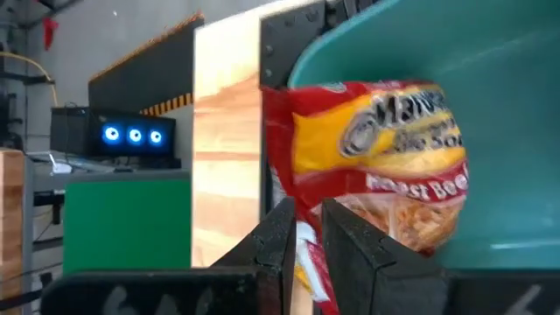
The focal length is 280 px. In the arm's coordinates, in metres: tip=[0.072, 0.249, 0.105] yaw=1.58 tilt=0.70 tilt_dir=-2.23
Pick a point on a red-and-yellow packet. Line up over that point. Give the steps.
Red-and-yellow packet: at (372, 166)
Going straight down, the gripper lands at: (384, 194)
Gap right in the image ≈ 0.015 m (measured in the arm's xy plane; from this camera angle, the point appears left of the landing spot)
Gap up in the image ≈ 0.018 m
Image right, in the arm's axes = (cos(yaw), sin(yaw)) = (cos(1.58), sin(1.58)) = (-0.009, 1.000)
Image up, in the arm's axes = (-sin(yaw), cos(yaw)) = (-1.000, -0.009)
Move = gap right * image right + gap up * image up = 0.015 * (-0.009, 1.000) + 0.018 * (-1.000, -0.009) = (-0.018, 0.015) m
Target = tip + move = (0.072, 0.249) + (-0.018, 0.015) = (0.054, 0.264) m
Length of the move = sqrt((-0.018)^2 + 0.015^2) = 0.023 m
Lined up before the move (within 0.02 m)? 0.023 >= 0.02, so no
